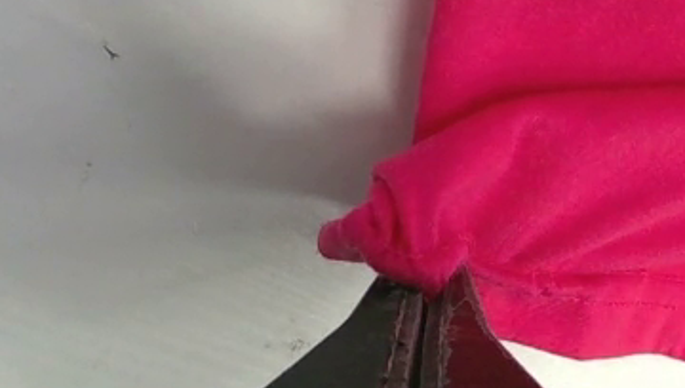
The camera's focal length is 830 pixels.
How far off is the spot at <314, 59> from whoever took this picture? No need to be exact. 14 cm
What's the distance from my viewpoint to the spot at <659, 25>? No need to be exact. 15 cm
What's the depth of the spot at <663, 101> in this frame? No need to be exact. 15 cm
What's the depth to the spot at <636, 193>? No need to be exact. 16 cm
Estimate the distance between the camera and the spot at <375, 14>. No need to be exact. 14 cm
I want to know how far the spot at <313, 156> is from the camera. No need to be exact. 15 cm
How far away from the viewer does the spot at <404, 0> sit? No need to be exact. 14 cm
